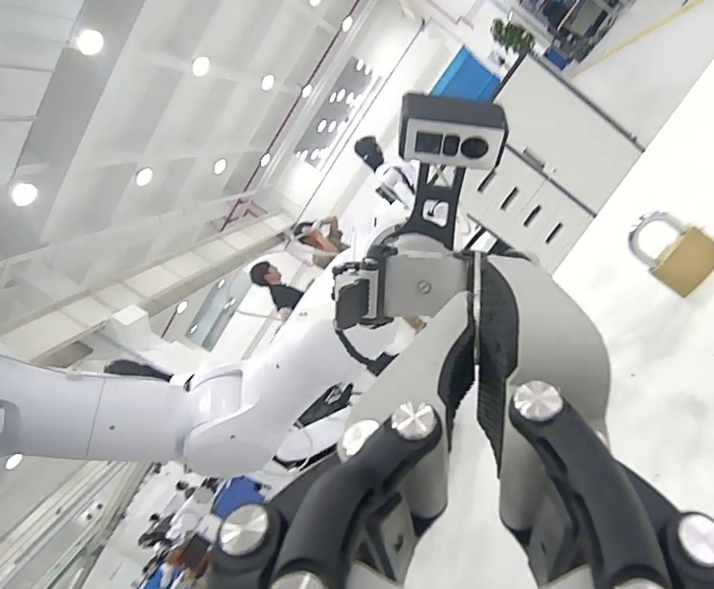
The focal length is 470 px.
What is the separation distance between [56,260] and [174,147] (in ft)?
5.214

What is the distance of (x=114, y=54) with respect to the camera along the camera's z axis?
3.883 meters

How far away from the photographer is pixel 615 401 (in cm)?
31.0

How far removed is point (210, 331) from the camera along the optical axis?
643.5cm

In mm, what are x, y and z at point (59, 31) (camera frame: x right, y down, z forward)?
(-1983, -1760, 3368)

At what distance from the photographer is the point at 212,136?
5.670 m

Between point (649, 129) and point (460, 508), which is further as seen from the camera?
point (649, 129)

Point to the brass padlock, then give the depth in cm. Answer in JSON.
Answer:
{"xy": [681, 255], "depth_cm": 28.2}

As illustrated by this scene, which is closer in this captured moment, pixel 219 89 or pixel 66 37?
pixel 66 37

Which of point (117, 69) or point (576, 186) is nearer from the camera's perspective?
point (576, 186)

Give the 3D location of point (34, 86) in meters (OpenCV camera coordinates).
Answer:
(-2.209, -1.436, 3.517)

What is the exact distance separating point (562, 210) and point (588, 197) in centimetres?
13.2

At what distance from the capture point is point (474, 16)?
17.895 feet

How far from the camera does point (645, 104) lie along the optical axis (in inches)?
108.04

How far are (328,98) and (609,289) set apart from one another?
249.17 inches

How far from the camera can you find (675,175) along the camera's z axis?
1.312 ft

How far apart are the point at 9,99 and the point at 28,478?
3.718 meters

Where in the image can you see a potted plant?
[513, 35]

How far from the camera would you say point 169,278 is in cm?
604.5
